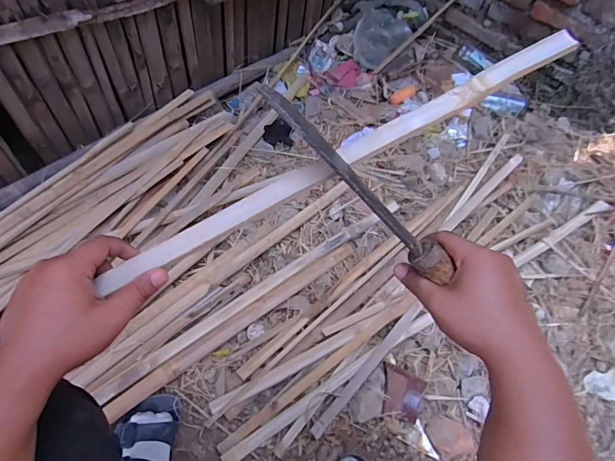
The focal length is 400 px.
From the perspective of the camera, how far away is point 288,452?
29.48 inches

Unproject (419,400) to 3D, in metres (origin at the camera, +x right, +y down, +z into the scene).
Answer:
(0.203, 0.314, 0.784)

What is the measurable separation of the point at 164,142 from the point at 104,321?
2.392ft

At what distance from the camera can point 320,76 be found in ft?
4.212

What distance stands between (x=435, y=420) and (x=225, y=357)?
41.3cm

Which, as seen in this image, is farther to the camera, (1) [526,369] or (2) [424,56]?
(2) [424,56]

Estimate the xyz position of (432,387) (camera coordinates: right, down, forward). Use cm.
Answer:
(23.7, 30.1, 81.9)

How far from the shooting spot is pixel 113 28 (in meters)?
0.827

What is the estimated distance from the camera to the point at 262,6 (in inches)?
44.88

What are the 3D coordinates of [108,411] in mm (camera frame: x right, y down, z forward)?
(-352, 318, 693)

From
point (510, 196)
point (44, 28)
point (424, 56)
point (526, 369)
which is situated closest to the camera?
point (526, 369)

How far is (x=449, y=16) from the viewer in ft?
4.722

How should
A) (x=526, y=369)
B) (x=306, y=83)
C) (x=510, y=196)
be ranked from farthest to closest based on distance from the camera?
(x=306, y=83), (x=510, y=196), (x=526, y=369)

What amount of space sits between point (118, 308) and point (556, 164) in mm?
1255

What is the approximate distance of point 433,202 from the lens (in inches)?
41.53

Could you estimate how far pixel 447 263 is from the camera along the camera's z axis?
38.9 cm

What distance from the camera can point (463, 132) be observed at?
124.2 cm

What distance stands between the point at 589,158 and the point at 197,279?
1152 millimetres

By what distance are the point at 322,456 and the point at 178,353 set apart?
31.9cm

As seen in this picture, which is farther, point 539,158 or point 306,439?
point 539,158

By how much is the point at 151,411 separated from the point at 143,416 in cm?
1.8

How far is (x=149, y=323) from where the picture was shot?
30.93 inches

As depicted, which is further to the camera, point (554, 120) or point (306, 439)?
point (554, 120)
